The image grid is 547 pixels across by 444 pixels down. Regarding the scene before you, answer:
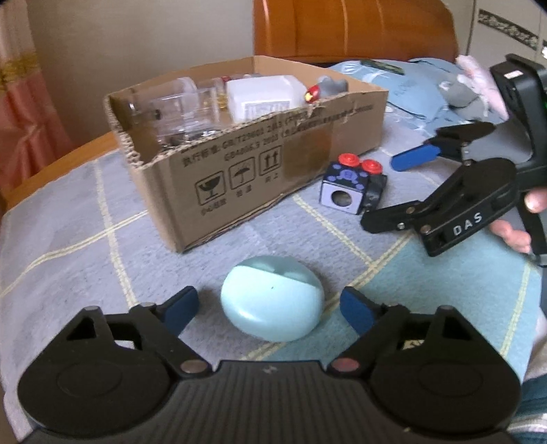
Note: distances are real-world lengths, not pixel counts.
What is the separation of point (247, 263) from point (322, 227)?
75 millimetres

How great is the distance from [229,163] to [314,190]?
0.096 m

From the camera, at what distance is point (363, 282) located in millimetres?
164

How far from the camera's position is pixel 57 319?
0.126 meters

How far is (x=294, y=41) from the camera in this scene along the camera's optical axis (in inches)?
28.41

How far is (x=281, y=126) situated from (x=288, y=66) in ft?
0.747

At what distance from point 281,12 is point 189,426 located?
934mm

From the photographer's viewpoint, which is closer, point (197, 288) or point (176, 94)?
point (197, 288)

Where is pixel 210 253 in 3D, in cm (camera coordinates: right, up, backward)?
(-4.5, -2.2, -17.9)

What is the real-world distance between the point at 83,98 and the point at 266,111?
0.758 meters

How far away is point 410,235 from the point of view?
19.2 cm

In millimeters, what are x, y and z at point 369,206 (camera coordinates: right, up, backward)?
(78, 13, -198)

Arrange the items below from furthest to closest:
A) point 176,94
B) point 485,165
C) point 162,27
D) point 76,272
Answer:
1. point 162,27
2. point 176,94
3. point 76,272
4. point 485,165

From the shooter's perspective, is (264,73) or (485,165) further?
(264,73)

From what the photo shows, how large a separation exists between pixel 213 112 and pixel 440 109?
2.565ft

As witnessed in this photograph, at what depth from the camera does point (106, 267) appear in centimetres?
16.4

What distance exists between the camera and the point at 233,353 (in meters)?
0.130

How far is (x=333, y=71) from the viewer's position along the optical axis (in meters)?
0.271

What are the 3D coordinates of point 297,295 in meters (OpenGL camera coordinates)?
(0.013, -0.040, -0.134)

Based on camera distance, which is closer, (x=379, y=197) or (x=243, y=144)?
(x=243, y=144)

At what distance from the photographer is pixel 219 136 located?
0.453ft

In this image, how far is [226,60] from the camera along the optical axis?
0.341 m

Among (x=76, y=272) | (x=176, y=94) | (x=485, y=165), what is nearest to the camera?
(x=485, y=165)
